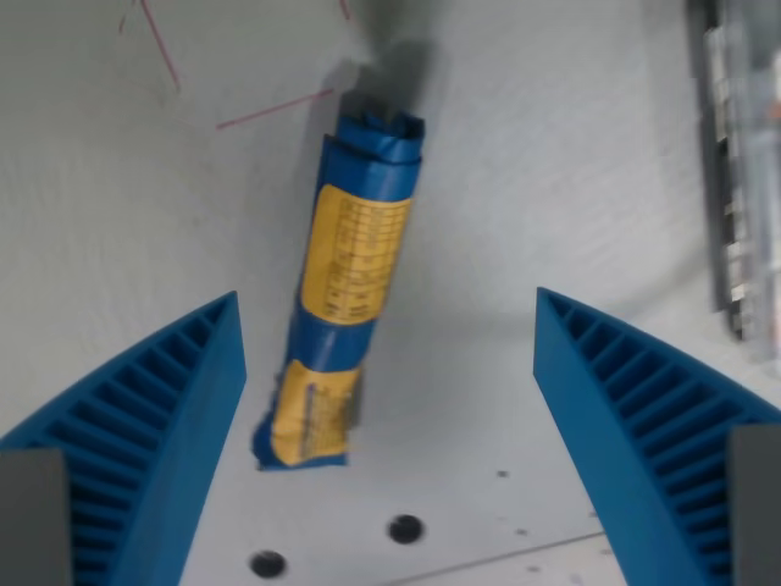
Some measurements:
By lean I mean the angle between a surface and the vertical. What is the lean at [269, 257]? 90 deg
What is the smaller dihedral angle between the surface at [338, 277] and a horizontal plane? 14 deg
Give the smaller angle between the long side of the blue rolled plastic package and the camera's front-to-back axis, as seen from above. 15 deg
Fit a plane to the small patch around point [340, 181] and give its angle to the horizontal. 44 deg
